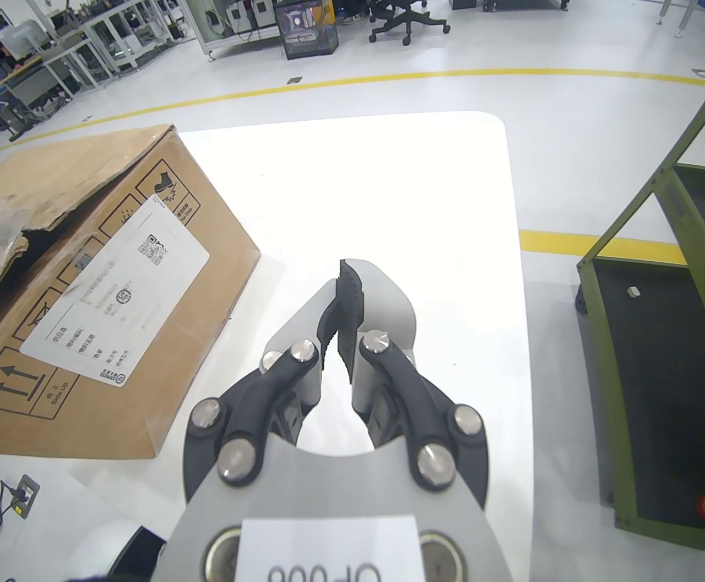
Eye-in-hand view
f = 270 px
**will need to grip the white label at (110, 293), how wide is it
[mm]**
74mm or so.

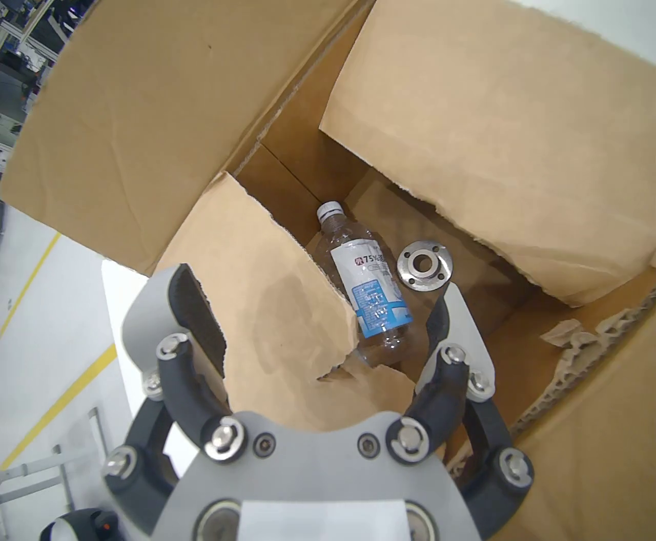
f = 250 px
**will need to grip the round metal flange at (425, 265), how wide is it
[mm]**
57mm or so.

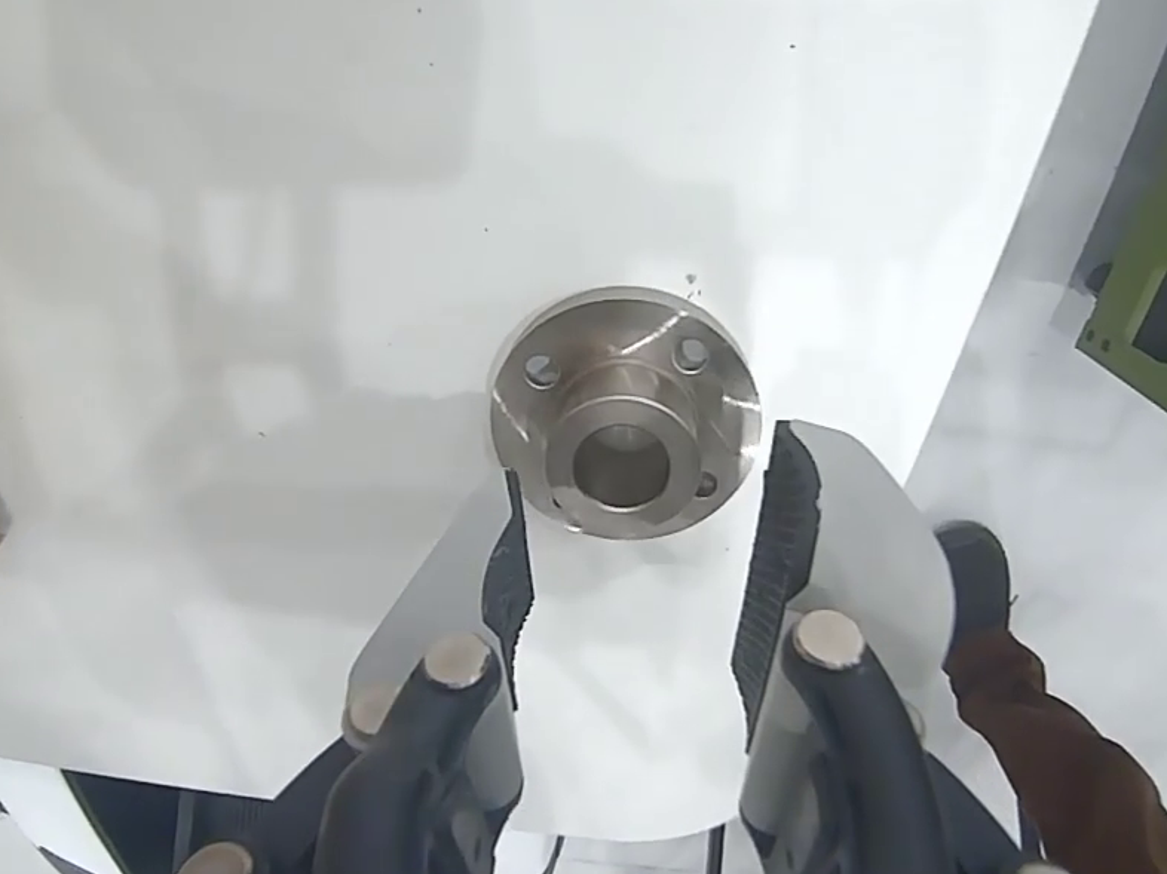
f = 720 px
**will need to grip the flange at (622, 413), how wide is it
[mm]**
55mm or so.

